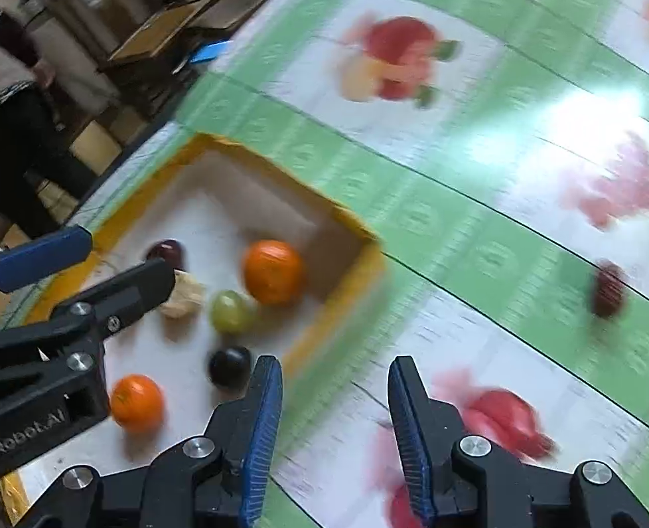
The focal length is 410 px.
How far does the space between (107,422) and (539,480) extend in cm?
26.8

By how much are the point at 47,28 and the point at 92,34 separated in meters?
0.321

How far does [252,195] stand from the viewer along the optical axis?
28.4 centimetres

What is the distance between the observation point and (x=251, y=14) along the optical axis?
110.4 centimetres

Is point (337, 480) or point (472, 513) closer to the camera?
point (472, 513)

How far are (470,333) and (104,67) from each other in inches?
65.64

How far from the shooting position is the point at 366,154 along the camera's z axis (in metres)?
0.276

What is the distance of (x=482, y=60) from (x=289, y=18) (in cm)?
17.9

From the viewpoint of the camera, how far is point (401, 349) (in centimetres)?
20.7

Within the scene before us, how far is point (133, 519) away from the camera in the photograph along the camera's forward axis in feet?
0.201

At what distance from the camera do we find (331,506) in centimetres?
17.9

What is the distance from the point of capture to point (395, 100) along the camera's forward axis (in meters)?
0.278

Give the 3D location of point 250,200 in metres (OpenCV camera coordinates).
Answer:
(-0.052, -0.045, 0.284)

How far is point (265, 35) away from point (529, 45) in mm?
230

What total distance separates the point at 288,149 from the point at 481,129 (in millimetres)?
140

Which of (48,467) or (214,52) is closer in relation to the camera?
(48,467)

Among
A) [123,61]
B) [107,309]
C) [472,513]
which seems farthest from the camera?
[123,61]

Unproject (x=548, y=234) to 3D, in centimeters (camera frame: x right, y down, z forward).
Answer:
(12.7, -1.7, 20.7)

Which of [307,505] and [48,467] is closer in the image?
[307,505]

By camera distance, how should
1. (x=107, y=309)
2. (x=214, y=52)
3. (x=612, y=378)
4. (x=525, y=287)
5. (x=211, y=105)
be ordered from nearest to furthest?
(x=107, y=309), (x=612, y=378), (x=525, y=287), (x=211, y=105), (x=214, y=52)

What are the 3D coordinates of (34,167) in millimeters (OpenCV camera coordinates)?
(-929, -309, 1048)

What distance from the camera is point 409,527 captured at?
163 mm

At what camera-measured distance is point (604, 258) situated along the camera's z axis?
0.189 meters
